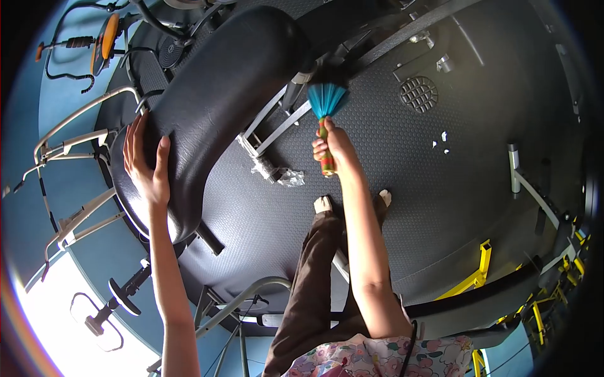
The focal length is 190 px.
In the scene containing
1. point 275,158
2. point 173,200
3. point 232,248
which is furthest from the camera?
point 232,248

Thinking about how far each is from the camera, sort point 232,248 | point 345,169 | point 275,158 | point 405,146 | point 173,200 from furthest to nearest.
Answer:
point 232,248 → point 275,158 → point 405,146 → point 345,169 → point 173,200

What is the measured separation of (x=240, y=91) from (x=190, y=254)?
1.660 meters

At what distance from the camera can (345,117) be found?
2.649 ft

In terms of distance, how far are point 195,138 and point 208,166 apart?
2.55 inches

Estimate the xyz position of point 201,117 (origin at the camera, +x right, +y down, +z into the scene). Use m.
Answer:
(-0.102, -0.068, 0.174)

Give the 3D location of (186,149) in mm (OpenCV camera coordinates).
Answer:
(-132, -39, 195)

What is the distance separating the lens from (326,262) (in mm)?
638

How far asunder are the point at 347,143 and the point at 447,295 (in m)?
0.998

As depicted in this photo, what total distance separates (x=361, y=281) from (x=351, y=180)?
16.9 cm

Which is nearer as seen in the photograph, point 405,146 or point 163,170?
point 163,170

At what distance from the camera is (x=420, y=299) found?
3.804 ft

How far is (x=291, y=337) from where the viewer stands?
15.56 inches

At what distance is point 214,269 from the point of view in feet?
4.567

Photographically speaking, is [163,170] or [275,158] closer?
[163,170]

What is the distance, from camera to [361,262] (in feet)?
0.939

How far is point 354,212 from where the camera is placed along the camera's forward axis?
298 millimetres

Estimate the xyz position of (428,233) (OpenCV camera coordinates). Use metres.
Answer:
(0.723, 0.286, 0.905)

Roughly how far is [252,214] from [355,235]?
866 millimetres

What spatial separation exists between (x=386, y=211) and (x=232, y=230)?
3.007 ft

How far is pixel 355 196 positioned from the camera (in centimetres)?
29.4

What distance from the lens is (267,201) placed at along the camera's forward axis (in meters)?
1.020
